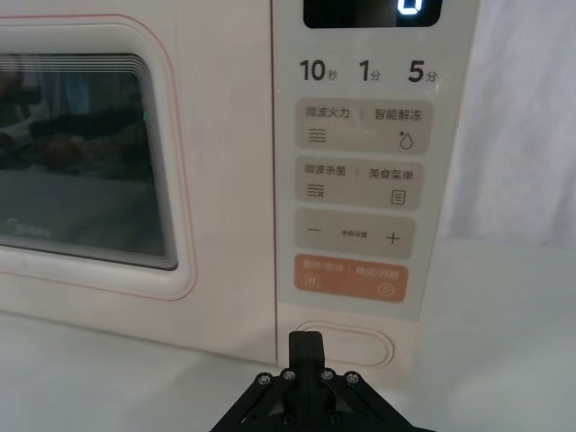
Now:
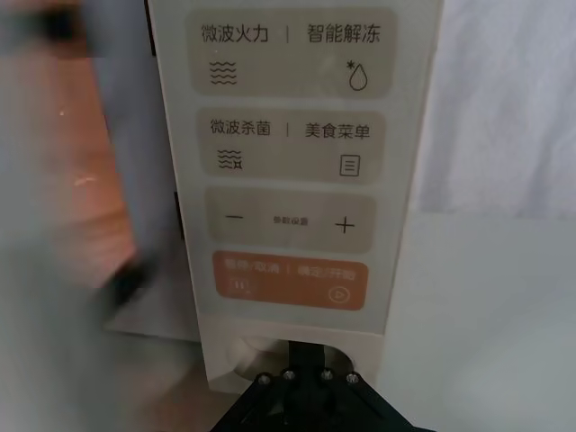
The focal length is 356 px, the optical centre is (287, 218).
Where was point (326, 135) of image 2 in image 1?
[383, 176]
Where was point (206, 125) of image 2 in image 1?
[302, 167]
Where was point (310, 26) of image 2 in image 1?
[377, 109]
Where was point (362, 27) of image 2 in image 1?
[410, 111]
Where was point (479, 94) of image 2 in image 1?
[504, 134]
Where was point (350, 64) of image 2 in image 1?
[401, 133]
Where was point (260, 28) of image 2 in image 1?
[344, 109]
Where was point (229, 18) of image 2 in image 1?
[325, 103]
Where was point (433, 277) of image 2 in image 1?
[459, 293]
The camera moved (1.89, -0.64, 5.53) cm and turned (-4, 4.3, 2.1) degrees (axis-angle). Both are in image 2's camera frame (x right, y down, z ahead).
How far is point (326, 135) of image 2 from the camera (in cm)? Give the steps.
In image 1: (383, 176)
Lens distortion: small
Corrected for the turn = (383, 176) rotated by (4, -4.3, -2.1) degrees = (354, 148)
Shift in x = 354 - 326 = 28 px
Pixels from centre = 354 - 287 = 67 px
Depth = (focal length * move right - pixels from centre * move ahead) / shift = (356 * 1.89 - 67 * 5.53) / 28 = (672.84 - 370.51) / 28 = 302.33 / 28 = 10.8 cm
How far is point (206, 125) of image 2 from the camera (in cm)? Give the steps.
In image 1: (302, 167)
Lens distortion: small
Corrected for the turn = (302, 167) rotated by (4, -4.3, -2.1) degrees = (273, 141)
Shift in x = 273 - 206 = 67 px
Pixels from centre = 273 - 287 = -14 px
Depth = (focal length * move right - pixels from centre * move ahead) / shift = (356 * 1.89 - (-14) * 5.53) / 67 = (672.84 - (-77.42)) / 67 = 750.26 / 67 = 11.2 cm
